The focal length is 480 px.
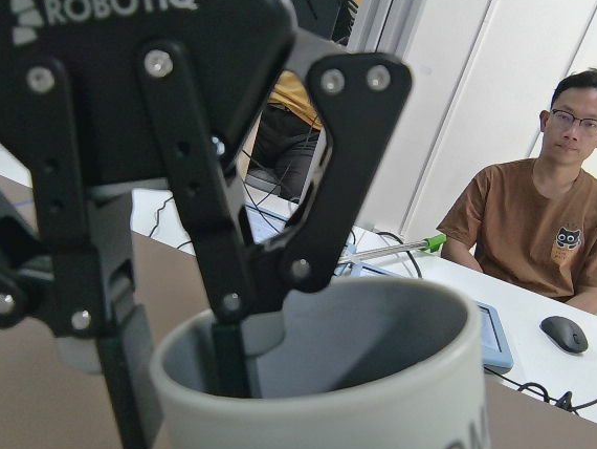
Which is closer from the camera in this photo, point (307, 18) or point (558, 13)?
point (307, 18)

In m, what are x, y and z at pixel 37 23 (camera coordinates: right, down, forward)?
(-0.052, -0.040, 0.097)

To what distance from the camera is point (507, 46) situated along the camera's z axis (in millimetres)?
2171

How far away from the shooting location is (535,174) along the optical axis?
1491 mm

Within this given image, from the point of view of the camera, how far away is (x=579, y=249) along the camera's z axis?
1.432 metres

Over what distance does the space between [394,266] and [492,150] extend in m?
1.478

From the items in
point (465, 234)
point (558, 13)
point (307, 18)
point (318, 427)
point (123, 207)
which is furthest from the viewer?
point (558, 13)

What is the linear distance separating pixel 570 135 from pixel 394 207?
1169 mm

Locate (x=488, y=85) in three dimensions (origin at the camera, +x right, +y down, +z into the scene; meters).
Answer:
(0.878, -0.641, 2.233)

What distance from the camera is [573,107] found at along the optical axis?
137.8 cm

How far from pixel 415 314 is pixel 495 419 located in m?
0.440

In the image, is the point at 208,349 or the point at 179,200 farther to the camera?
the point at 208,349

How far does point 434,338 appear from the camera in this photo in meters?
0.148

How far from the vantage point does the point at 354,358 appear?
162 mm

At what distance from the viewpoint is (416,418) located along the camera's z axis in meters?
0.098

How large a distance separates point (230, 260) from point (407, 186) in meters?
2.424

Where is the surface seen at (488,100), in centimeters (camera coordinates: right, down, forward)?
(88.4, -57.8, 224.9)

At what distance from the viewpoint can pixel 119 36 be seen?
9.8 centimetres

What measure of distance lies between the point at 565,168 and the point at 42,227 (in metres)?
1.585

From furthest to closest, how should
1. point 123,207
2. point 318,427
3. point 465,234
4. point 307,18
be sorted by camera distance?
point 465,234
point 307,18
point 123,207
point 318,427

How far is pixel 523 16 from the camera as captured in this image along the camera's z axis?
2.121m

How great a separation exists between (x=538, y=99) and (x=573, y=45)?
0.254 m

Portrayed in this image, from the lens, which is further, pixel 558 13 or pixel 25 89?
pixel 558 13
